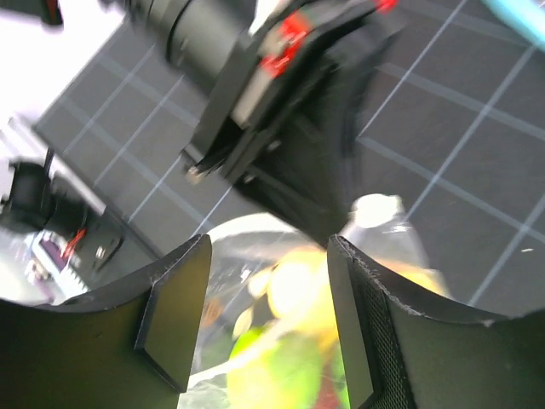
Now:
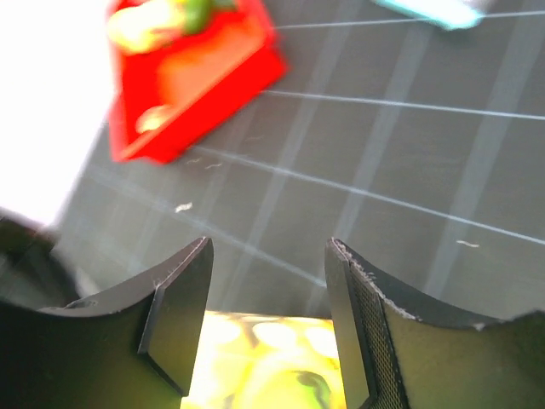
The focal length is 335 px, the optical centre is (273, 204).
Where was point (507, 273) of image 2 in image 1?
out of view
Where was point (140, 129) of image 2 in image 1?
hidden
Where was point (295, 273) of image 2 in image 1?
hidden
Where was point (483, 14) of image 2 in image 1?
out of view
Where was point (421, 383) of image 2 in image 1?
on the gripper
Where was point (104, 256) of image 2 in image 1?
[102, 170]
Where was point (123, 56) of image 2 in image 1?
out of view
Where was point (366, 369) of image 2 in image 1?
on the gripper
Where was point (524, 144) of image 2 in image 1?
out of view
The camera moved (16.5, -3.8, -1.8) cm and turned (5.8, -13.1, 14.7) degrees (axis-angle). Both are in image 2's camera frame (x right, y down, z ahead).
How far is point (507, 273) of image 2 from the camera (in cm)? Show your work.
In image 1: out of view, so can't triangulate
Estimated depth ≈ 27.6 cm
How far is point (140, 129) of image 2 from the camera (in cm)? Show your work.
In image 1: hidden, so can't triangulate
Estimated depth ≈ 54.4 cm
